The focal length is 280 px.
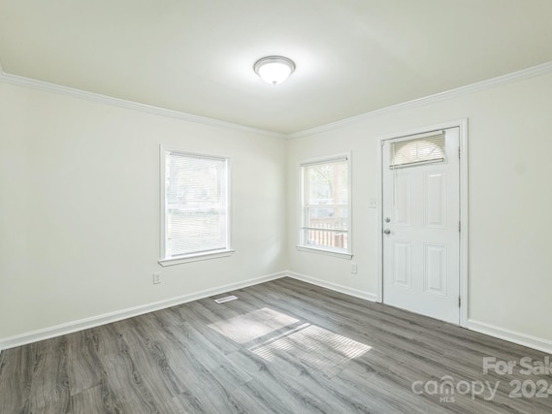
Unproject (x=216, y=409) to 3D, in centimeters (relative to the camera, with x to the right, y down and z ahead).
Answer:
(-39, 133, 184)

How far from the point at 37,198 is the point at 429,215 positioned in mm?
4152

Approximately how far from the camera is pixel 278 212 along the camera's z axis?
195 inches

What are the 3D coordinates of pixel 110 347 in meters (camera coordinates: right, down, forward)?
(-1.54, 1.31, 2.60)

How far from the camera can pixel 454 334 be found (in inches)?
113

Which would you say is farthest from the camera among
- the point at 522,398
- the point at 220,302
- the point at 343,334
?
the point at 220,302

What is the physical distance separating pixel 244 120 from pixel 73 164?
2181 mm

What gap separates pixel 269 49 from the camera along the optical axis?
86.7 inches

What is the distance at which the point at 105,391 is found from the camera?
6.62 ft

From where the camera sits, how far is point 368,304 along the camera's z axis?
366 cm

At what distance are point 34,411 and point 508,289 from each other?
13.0 ft

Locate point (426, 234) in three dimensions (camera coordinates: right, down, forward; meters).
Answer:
(1.76, 0.32, 3.32)

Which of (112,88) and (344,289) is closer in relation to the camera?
(112,88)

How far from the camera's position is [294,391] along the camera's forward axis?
2.02 m

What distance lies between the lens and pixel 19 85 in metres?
2.62

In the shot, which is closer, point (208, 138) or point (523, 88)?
point (523, 88)

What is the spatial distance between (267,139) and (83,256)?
3076 mm

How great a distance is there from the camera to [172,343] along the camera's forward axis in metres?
2.67

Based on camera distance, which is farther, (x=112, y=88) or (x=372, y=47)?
(x=112, y=88)

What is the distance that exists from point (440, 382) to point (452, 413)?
0.33 meters

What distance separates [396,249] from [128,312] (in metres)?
3.33

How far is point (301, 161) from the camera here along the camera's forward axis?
15.7ft

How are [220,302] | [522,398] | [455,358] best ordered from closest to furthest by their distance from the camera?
[522,398] → [455,358] → [220,302]
